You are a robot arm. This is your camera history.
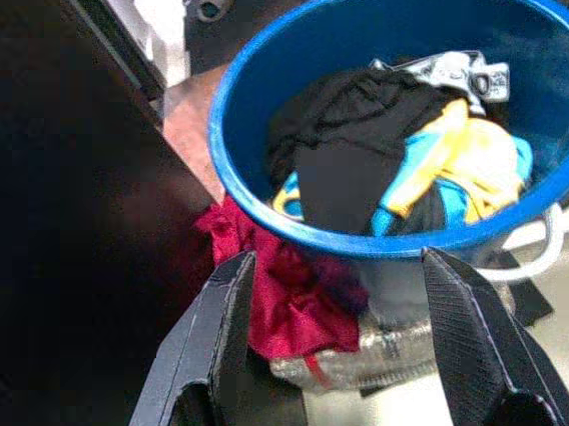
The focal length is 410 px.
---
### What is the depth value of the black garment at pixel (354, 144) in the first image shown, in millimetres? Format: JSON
{"value_mm": 381}

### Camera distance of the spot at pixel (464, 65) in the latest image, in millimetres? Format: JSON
{"value_mm": 400}

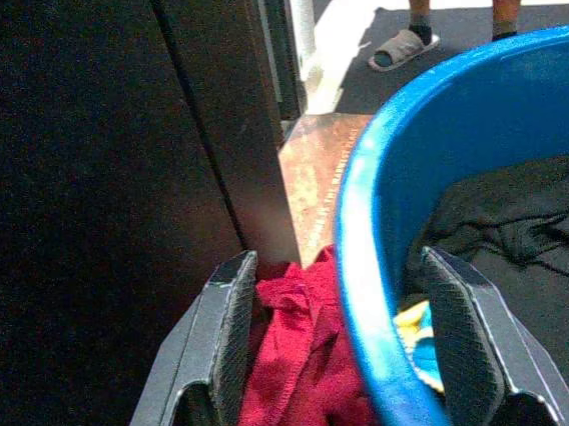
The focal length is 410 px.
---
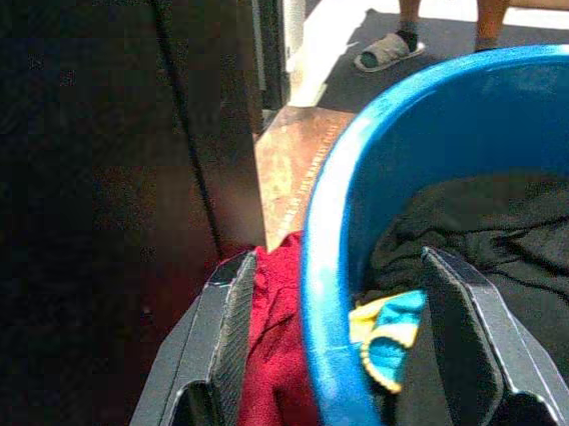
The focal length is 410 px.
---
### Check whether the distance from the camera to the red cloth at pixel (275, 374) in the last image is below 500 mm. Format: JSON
{"value": true}

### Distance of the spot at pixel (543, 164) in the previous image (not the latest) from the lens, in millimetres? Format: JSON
{"value_mm": 253}

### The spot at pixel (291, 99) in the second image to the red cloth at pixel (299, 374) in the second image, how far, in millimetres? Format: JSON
{"value_mm": 893}

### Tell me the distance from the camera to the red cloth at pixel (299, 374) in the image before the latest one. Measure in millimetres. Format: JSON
{"value_mm": 266}

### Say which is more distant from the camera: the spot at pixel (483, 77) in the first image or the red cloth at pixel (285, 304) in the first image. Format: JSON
{"value": "red cloth at pixel (285, 304) in the first image"}

